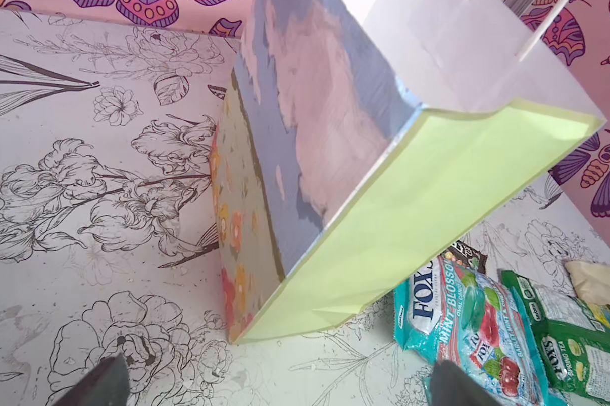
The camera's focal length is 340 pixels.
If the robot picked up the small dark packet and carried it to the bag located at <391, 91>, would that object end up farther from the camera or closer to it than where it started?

closer

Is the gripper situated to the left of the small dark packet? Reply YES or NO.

YES

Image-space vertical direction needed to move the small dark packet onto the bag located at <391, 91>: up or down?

up

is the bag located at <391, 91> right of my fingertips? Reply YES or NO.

YES

